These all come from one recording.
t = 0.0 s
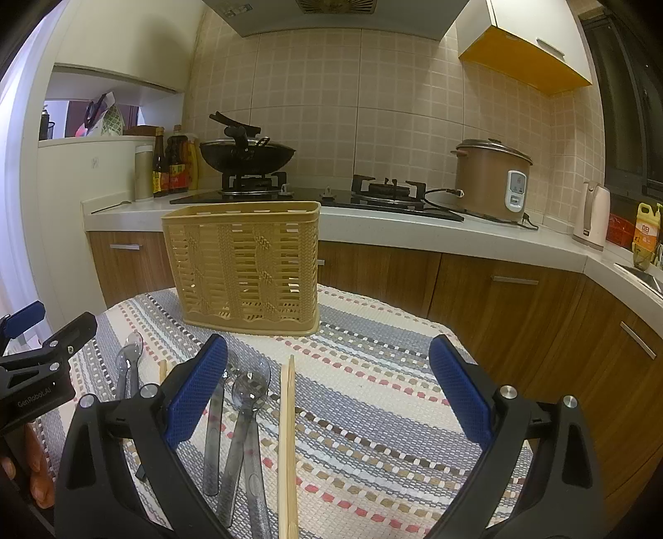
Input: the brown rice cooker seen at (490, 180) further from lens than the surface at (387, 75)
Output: No
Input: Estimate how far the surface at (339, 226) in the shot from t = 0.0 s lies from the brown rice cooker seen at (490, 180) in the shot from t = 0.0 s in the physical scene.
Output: 52.0cm
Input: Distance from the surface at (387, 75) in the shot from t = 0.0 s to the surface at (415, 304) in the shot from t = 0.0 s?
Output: 90.4cm
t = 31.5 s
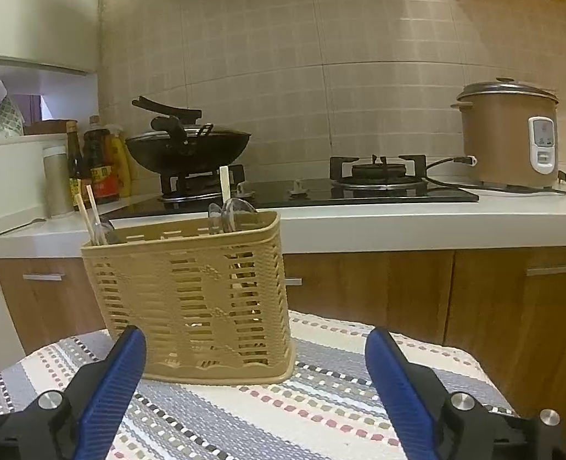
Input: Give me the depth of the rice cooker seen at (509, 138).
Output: 60.0cm
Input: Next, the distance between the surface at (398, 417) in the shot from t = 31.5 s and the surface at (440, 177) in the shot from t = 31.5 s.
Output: 88.9cm
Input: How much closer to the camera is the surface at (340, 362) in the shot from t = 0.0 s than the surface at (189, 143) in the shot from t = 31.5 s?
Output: 40.4cm
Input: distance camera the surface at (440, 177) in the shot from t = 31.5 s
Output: 85.1cm
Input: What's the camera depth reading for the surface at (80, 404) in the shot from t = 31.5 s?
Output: 6.6cm
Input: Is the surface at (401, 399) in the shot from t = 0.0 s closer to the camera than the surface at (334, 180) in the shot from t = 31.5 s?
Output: Yes
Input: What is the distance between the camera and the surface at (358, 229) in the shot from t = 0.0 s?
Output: 44.7cm
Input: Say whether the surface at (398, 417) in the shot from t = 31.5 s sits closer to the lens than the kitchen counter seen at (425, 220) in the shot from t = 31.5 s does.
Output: Yes
